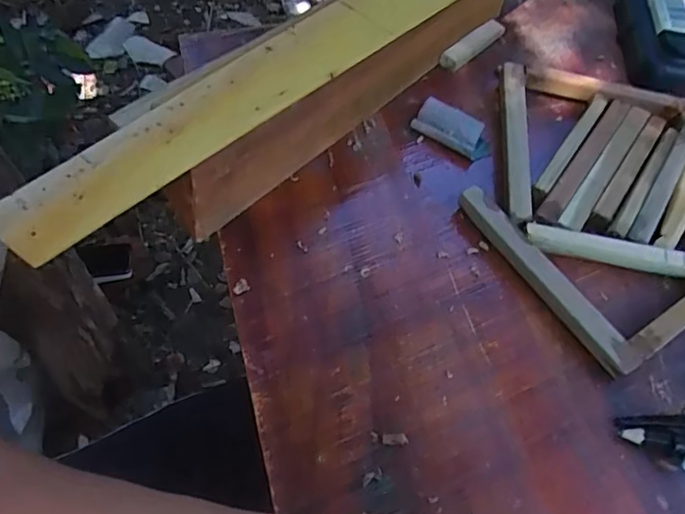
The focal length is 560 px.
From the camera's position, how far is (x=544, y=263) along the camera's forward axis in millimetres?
289

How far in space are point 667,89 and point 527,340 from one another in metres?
0.22

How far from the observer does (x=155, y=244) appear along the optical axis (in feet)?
4.33

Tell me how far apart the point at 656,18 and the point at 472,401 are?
32.8 cm

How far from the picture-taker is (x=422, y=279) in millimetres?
294

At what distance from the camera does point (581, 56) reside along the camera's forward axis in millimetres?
419

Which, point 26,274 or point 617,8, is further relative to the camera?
point 26,274

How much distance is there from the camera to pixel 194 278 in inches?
50.88

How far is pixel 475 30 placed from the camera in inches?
15.85

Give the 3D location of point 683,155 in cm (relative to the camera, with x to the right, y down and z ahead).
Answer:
(20.1, -6.0, 33.2)

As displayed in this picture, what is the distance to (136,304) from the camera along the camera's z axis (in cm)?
123.9

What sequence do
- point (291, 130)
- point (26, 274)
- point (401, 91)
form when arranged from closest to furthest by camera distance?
point (291, 130) < point (401, 91) < point (26, 274)

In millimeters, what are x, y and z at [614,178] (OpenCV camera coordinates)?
(160, -46, 331)

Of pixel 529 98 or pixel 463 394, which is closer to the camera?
pixel 463 394

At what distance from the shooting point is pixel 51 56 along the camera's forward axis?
124.7cm

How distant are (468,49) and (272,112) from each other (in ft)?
0.65

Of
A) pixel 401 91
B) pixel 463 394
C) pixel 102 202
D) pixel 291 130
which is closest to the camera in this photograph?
pixel 102 202

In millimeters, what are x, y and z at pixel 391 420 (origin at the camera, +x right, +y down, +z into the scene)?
(22, 73, 250)

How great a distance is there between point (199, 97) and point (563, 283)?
20.1 cm

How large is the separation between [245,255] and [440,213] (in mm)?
113

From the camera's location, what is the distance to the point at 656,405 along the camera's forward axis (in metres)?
0.27

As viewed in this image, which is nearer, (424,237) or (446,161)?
(424,237)

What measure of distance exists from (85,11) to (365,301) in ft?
6.21
